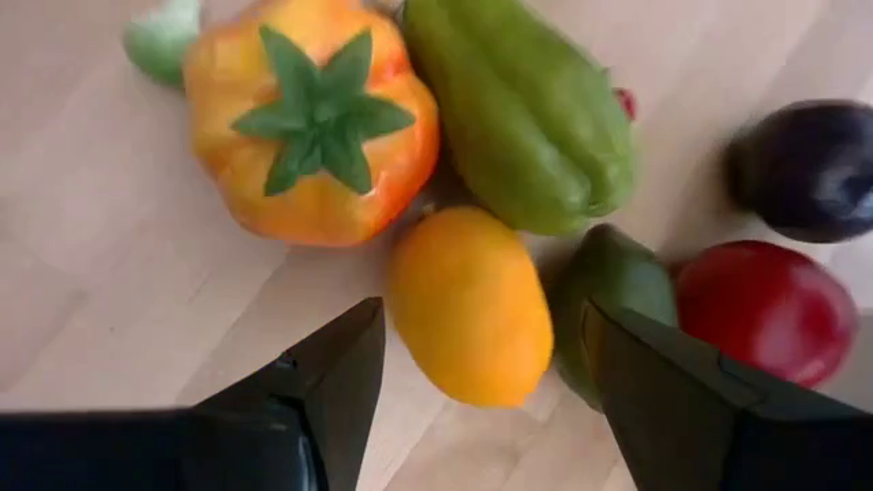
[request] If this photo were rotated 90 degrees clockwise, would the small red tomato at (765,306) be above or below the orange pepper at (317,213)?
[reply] Below
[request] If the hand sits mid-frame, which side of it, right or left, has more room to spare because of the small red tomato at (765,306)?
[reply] Left
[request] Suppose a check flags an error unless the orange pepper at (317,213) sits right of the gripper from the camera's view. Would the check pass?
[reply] No
